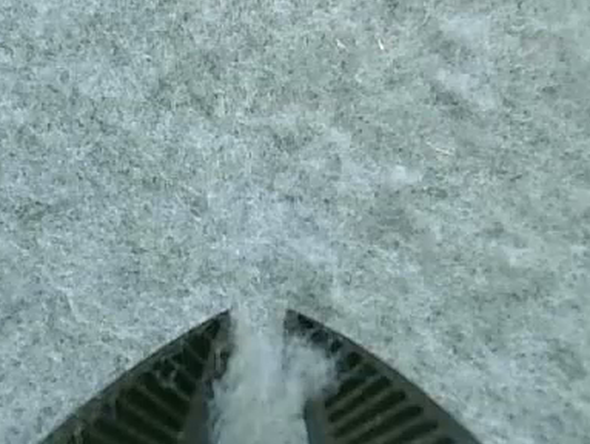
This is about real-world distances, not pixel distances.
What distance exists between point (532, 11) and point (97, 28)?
9.5 centimetres

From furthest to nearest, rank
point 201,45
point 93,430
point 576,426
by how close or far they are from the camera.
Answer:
point 201,45
point 576,426
point 93,430

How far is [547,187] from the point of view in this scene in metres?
0.140

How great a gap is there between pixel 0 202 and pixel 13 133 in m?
0.016

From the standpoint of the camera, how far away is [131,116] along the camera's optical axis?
0.155 meters

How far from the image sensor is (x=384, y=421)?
10.3 centimetres

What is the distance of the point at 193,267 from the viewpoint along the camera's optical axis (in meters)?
0.148

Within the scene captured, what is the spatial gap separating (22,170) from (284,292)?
66mm

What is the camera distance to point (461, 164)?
0.468 feet

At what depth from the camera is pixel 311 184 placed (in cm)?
14.6

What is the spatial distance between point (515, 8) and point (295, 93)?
0.160ft

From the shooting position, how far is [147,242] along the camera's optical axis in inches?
5.90

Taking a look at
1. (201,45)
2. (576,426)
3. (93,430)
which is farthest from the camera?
(201,45)

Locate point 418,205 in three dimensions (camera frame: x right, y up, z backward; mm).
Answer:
(25, 3, -143)

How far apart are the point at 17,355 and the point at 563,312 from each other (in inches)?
4.46

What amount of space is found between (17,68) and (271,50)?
2.36 inches

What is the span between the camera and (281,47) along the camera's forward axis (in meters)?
0.152

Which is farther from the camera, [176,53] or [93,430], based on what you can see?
[176,53]

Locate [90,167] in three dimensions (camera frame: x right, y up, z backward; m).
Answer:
(-0.046, 0.012, -0.154)

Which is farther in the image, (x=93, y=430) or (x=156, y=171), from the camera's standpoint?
(x=156, y=171)

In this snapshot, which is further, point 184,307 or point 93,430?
point 184,307

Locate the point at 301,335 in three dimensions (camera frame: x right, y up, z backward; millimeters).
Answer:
(1, -21, -132)

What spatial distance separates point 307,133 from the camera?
0.148m
